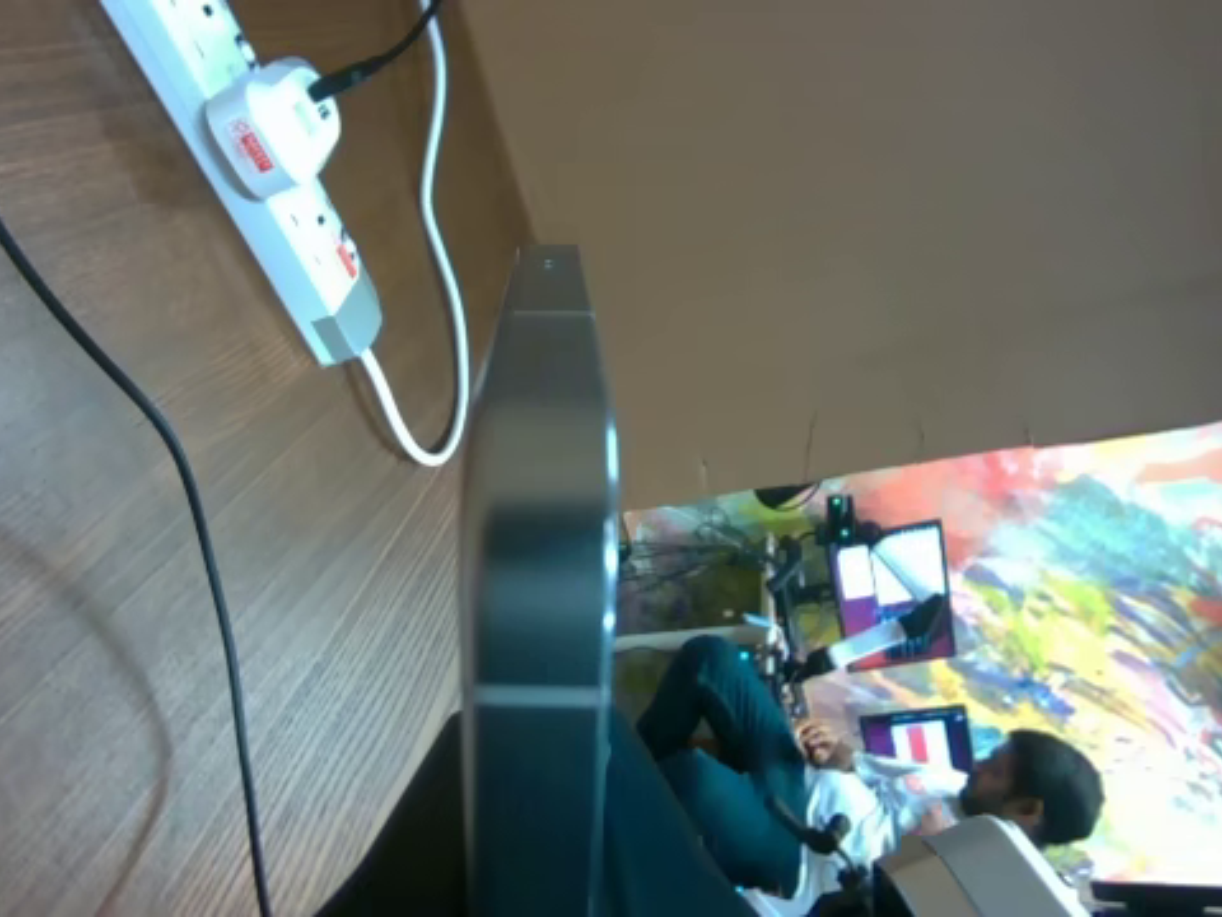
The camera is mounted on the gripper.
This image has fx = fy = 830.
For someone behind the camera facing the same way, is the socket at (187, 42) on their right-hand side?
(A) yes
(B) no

B

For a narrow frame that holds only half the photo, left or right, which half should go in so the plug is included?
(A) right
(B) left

B

